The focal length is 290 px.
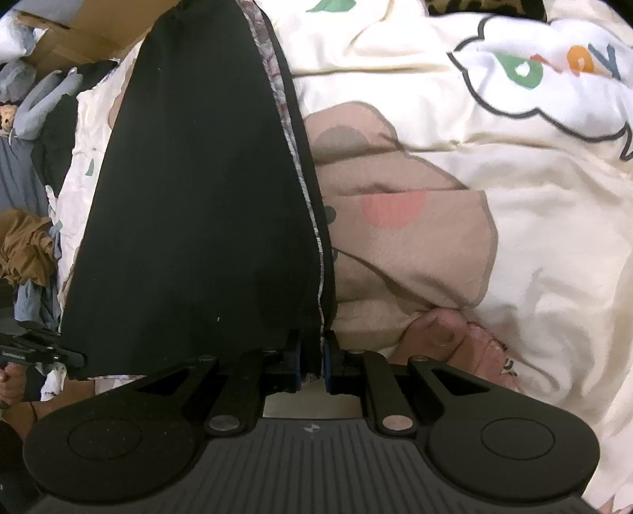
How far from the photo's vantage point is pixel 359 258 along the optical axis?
0.157 meters

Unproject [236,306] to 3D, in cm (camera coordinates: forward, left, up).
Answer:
(17.7, 4.7, -2.4)

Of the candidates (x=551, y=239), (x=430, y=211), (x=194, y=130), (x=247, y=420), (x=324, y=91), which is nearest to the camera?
(x=247, y=420)

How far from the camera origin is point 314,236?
0.515 feet

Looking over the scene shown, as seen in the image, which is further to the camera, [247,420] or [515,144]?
[515,144]

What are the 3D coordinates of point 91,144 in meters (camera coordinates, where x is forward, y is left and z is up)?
(0.456, 0.475, 0.263)

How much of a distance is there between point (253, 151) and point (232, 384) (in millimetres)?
149

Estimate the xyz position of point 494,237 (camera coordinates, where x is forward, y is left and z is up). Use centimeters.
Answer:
(12.2, -8.7, 1.5)

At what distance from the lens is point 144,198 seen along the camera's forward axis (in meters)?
0.239

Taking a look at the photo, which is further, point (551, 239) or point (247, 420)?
point (551, 239)

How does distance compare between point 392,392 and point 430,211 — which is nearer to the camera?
point 392,392

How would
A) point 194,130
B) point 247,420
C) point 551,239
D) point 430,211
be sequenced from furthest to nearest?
point 194,130
point 430,211
point 551,239
point 247,420

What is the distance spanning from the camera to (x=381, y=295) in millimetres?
152

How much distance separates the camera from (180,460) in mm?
41

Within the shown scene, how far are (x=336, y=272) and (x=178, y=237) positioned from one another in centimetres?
12.8

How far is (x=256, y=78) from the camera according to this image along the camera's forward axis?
187 mm

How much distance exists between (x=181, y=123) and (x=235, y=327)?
18.3cm

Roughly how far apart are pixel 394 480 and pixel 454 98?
0.604ft

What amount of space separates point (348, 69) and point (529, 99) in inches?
4.93

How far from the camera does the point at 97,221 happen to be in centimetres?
28.7

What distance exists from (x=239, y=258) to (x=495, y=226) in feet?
0.475

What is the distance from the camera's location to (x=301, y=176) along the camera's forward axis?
0.531ft

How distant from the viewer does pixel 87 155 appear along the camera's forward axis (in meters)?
0.463
